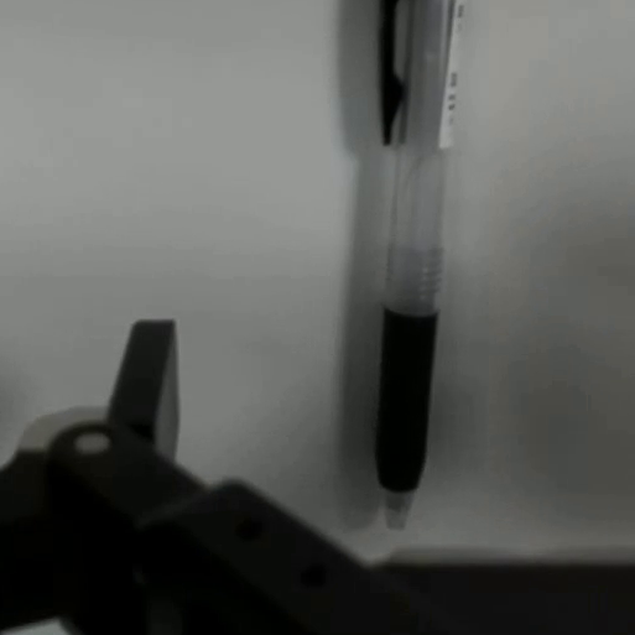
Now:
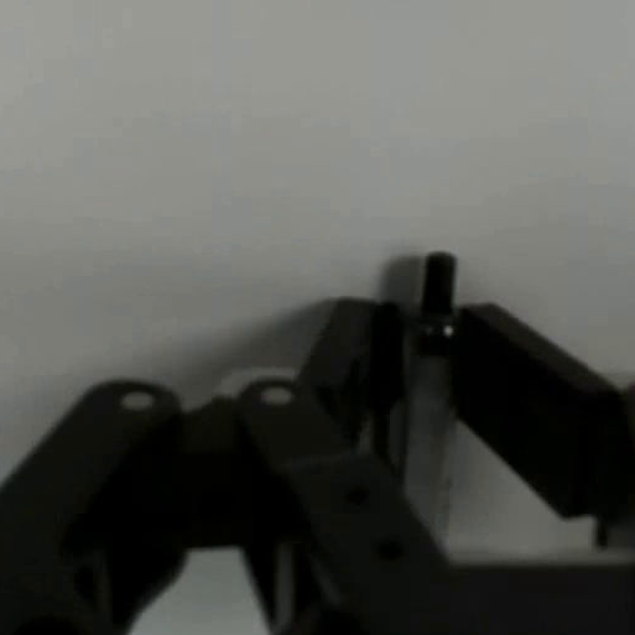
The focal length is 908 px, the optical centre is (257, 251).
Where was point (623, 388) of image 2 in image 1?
on the gripper
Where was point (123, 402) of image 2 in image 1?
on the gripper
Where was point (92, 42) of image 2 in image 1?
out of view
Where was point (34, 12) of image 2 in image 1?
out of view
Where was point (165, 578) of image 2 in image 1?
on the gripper
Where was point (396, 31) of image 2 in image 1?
out of view
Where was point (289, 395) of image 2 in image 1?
on the gripper
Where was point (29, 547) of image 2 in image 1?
on the gripper
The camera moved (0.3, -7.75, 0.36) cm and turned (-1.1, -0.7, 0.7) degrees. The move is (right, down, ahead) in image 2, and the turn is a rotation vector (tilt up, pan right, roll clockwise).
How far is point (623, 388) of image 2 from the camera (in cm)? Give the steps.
In image 1: it moves with the camera, so can't triangulate
Estimated depth ≈ 12.7 cm
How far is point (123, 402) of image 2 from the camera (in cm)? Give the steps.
In image 1: it moves with the camera, so can't triangulate
Estimated depth ≈ 12.3 cm
